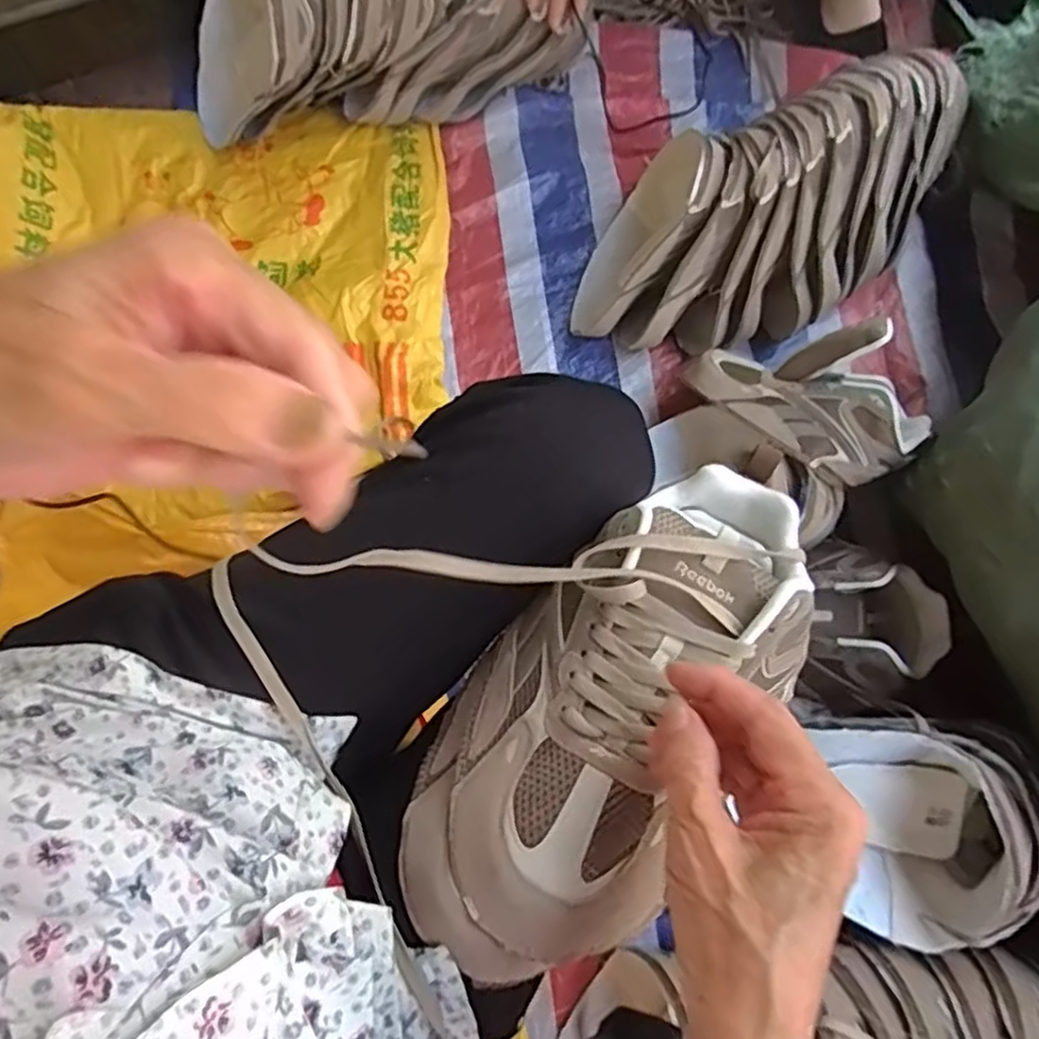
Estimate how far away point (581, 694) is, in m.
0.319
